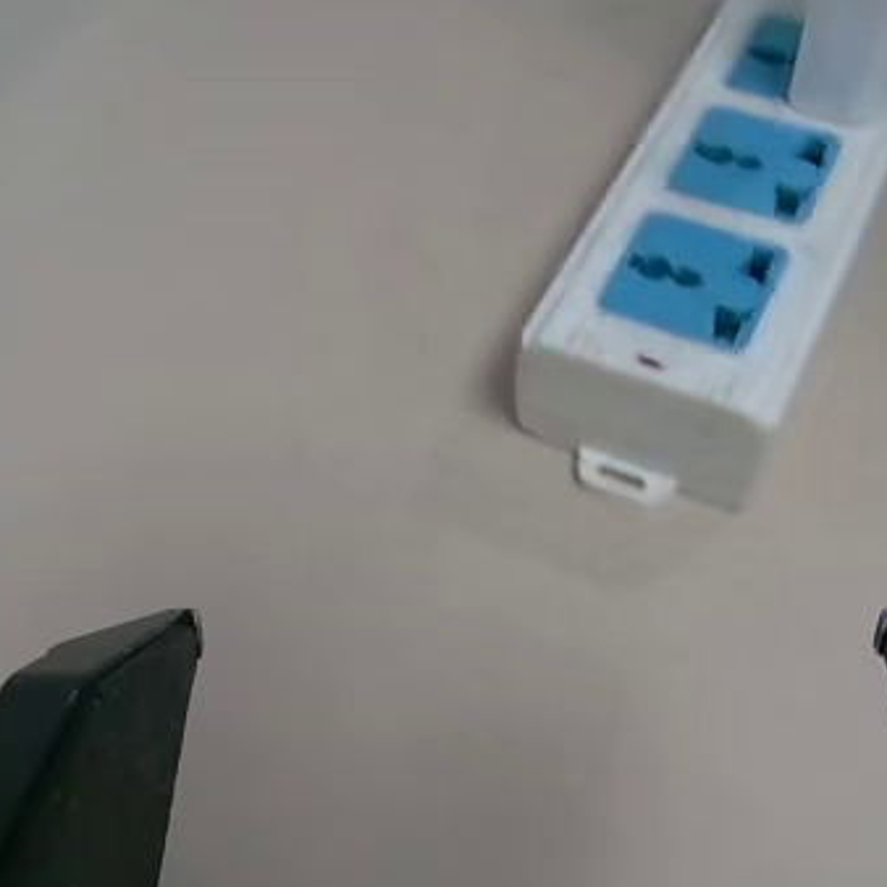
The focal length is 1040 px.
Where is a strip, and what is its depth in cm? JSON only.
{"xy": [728, 253], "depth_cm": 22.0}
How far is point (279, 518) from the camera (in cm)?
23.4
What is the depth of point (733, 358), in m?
0.207
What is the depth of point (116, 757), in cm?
7.9
